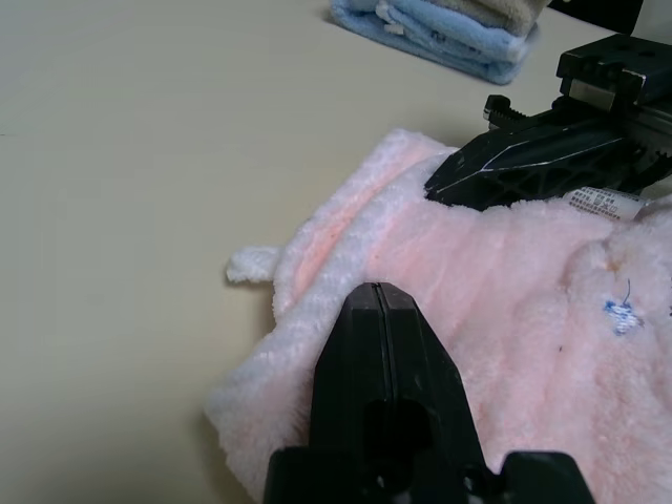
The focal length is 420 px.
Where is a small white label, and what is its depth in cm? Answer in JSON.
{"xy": [595, 198], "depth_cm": 16.8}
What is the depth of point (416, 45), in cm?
35.2
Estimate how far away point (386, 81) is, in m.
0.306
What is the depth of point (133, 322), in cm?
13.3
